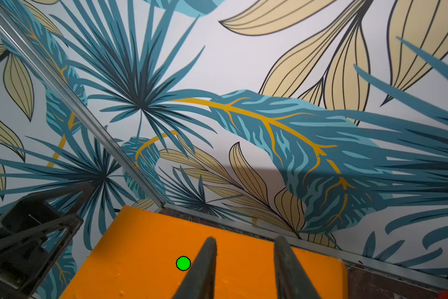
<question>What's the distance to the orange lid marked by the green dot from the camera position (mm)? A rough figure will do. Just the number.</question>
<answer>234</answer>
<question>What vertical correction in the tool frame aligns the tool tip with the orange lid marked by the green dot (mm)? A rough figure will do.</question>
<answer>down by 147</answer>
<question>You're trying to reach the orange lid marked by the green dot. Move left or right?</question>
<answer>left</answer>
